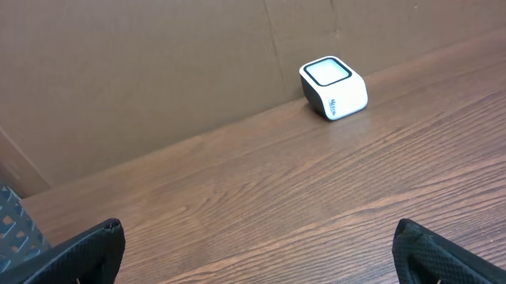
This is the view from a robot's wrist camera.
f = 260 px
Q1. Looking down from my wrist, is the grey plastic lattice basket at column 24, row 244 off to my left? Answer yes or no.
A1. Yes

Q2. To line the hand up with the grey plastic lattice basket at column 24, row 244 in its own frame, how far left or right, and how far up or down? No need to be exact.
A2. It's 10 in left and 6 in down.

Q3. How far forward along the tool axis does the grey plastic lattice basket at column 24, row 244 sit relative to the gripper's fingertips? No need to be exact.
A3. Around 5 in forward.

